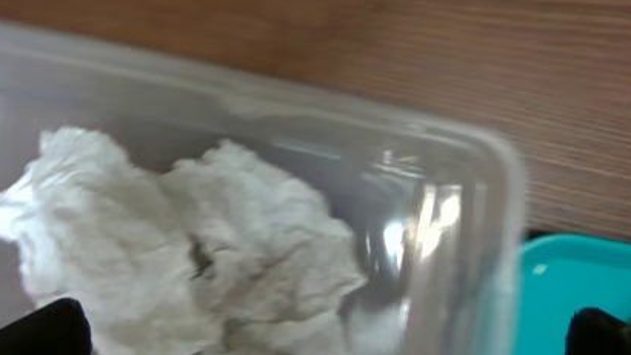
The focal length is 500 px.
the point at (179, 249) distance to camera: 22.9 centimeters
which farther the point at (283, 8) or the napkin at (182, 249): The point at (283, 8)
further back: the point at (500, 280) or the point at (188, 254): The point at (188, 254)
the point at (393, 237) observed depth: 26.6 centimeters
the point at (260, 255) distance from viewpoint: 25.1 centimeters
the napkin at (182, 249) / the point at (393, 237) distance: 10.8 centimeters
